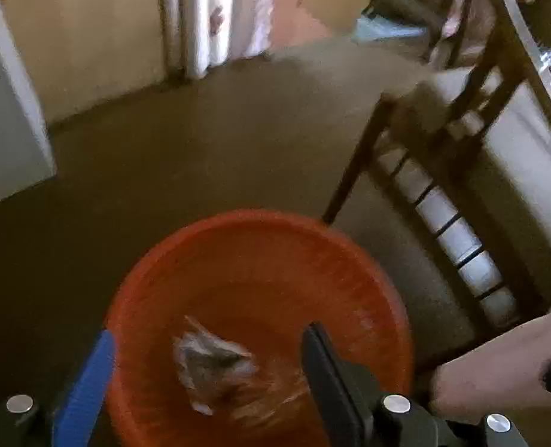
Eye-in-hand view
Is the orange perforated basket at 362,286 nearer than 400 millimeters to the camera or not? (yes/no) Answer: Yes.
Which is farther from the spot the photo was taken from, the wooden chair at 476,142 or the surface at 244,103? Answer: The surface at 244,103.
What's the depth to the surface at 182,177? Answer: 1021 millimeters.
